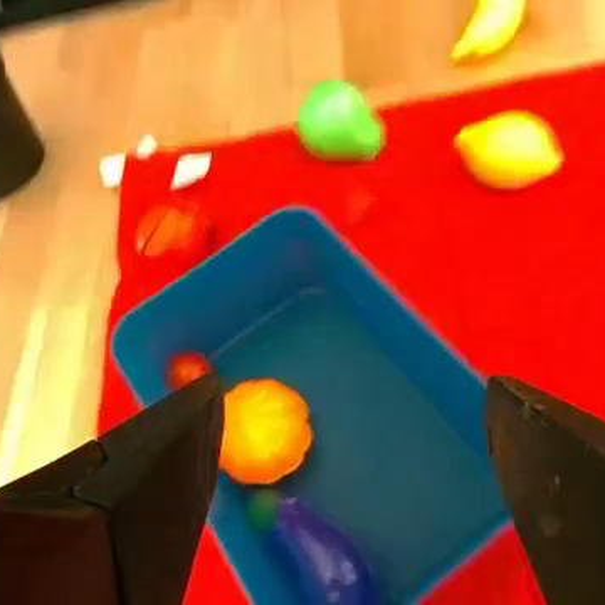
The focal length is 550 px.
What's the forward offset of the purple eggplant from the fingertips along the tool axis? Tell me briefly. Approx. 87 mm.
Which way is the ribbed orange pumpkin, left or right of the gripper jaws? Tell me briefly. Confirmed: left.
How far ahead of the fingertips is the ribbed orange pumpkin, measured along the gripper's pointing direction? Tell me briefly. 132 mm from the fingertips.
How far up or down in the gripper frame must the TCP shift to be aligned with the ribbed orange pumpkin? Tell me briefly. 81 mm down relative to the gripper axis.
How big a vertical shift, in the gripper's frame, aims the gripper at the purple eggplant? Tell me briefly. Estimate: 126 mm down.
